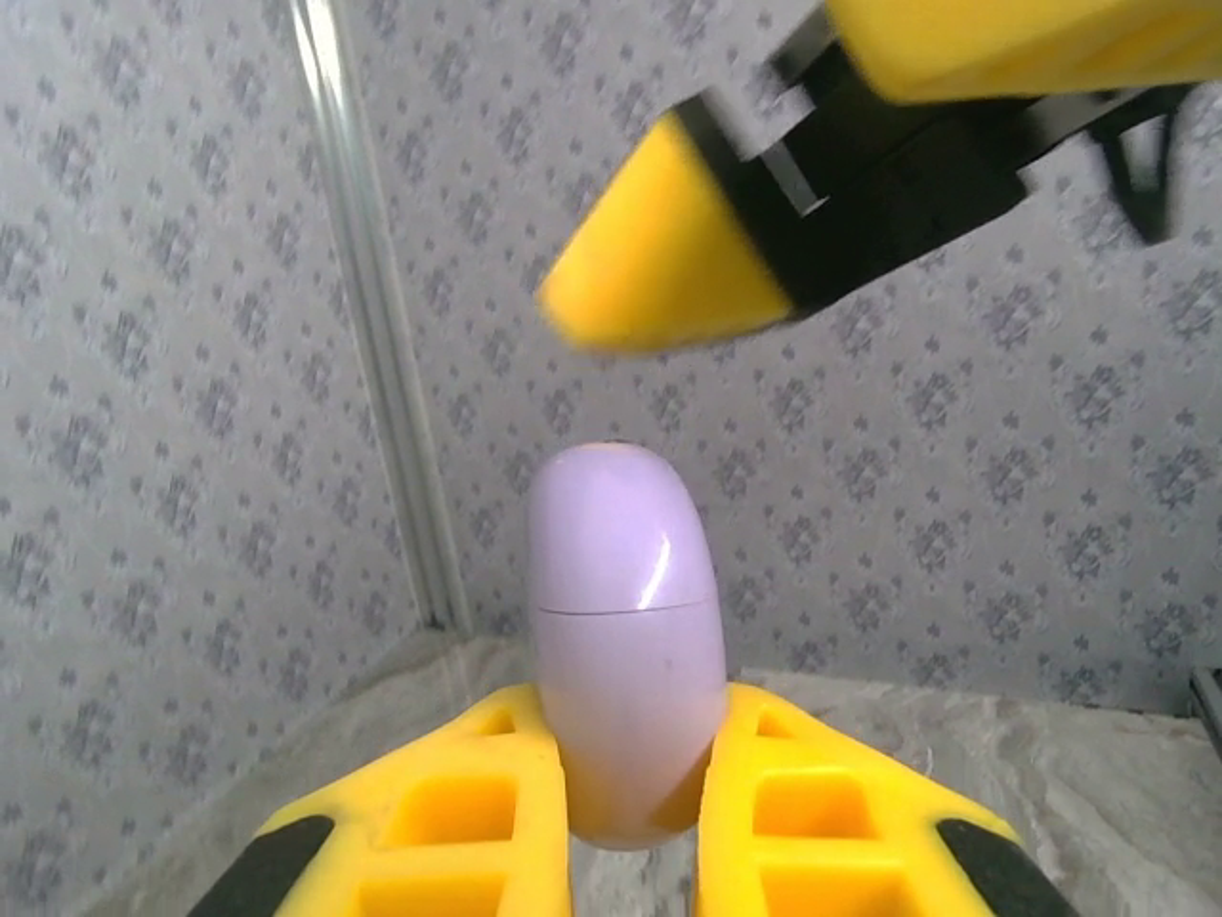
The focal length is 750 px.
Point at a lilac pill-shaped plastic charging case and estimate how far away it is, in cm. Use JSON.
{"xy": [627, 669], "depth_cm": 7.2}
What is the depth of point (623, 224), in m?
0.168
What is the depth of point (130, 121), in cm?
56.2
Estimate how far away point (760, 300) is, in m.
0.183
